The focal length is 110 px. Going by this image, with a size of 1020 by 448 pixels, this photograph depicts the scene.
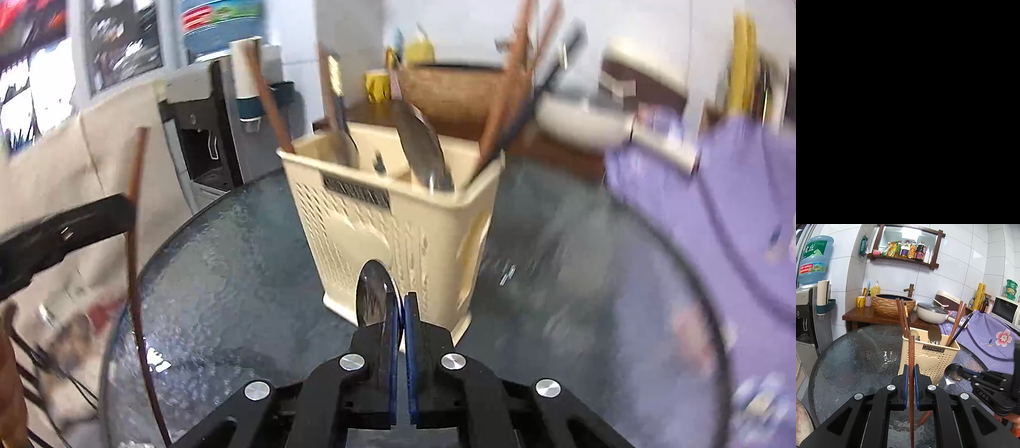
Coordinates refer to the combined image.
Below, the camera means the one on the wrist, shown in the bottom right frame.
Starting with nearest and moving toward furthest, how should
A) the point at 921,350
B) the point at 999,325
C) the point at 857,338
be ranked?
the point at 921,350 < the point at 857,338 < the point at 999,325

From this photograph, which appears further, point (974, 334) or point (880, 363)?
point (974, 334)

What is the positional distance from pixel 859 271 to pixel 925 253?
692mm

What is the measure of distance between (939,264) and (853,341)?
1177mm

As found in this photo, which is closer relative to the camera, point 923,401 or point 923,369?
point 923,401

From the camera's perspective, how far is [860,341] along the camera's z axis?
0.463 meters

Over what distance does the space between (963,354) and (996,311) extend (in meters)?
0.759

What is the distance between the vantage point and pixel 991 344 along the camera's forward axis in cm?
68.3

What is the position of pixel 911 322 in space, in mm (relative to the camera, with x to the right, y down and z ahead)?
(27, -104, 810)

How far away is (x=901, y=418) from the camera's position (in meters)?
0.200

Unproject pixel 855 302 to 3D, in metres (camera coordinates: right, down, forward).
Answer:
(-0.534, -0.346, 0.948)

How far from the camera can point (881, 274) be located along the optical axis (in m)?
1.001

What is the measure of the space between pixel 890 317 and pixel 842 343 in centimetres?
47.8

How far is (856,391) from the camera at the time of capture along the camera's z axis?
241mm

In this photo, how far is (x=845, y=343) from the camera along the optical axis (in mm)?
427

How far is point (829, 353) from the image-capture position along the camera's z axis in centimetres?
34.2

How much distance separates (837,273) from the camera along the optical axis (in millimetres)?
605
